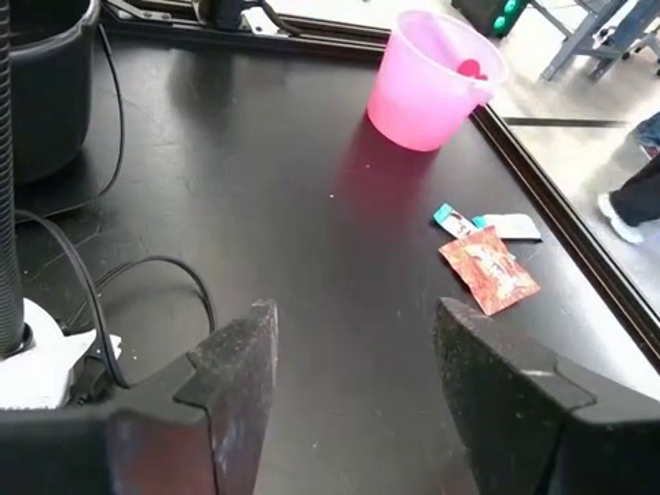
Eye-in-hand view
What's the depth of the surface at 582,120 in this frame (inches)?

Along the camera's viewing axis, the surface at 582,120 is 114.7 inches out.

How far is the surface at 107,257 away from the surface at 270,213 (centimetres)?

A straight line from the surface at 107,257 to the surface at 270,213 would be 14.8 centimetres long.

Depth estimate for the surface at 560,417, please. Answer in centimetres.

In this image, the depth of the surface at 560,417 is roughly 6.2 centimetres.

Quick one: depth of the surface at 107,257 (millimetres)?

The camera sees the surface at 107,257 at a depth of 341 millimetres.

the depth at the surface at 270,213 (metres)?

From the viewpoint of this photo, the surface at 270,213 is 0.424 metres away.

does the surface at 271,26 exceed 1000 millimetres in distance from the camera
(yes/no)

No.

